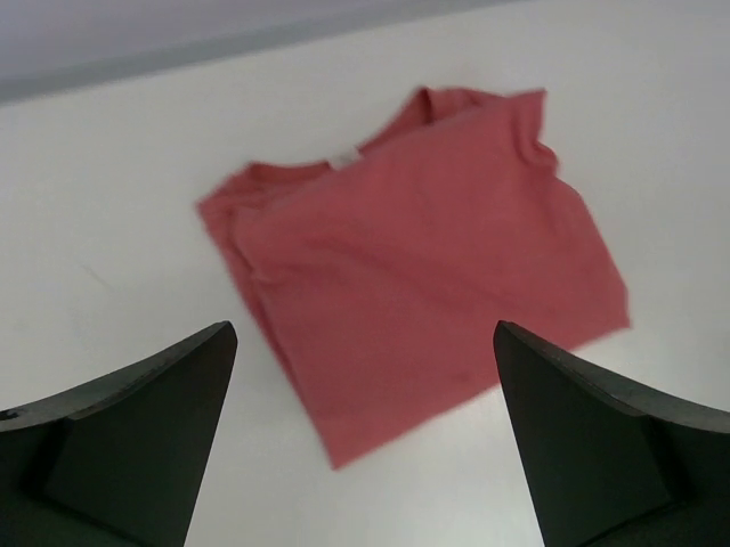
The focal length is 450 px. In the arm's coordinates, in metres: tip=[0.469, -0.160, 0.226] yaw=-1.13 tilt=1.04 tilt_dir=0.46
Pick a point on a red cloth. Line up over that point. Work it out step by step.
Red cloth: at (379, 268)
Where the gripper would land: (374, 343)
Error right in the image ≈ 0.004 m
Error up in the image ≈ 0.058 m
Image right, in the arm's axes = (cos(yaw), sin(yaw)) = (cos(-1.13), sin(-1.13)) = (0.427, -0.904)
Image up, in the arm's axes = (-sin(yaw), cos(yaw)) = (0.904, 0.427)
Move = error right · image right + error up · image up = 0.004 · (0.427, -0.904) + 0.058 · (0.904, 0.427) = (0.054, 0.021) m
Target = tip + move = (0.469, -0.160) + (0.054, 0.021) = (0.523, -0.139) m
Distance to move = √(0.054² + 0.021²) = 0.058 m
Lined up before the move (within 0.02 m)? 0.058 ≥ 0.02, so no
